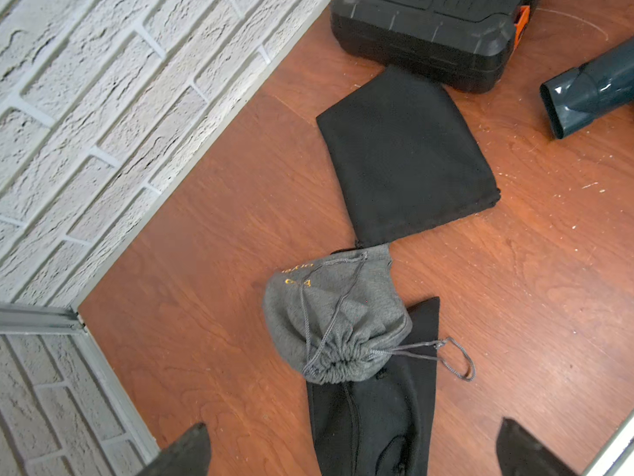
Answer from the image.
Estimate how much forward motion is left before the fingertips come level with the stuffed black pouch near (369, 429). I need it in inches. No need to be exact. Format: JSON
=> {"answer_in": 5}
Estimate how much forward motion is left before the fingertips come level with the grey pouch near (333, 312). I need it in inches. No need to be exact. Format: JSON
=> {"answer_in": 6}
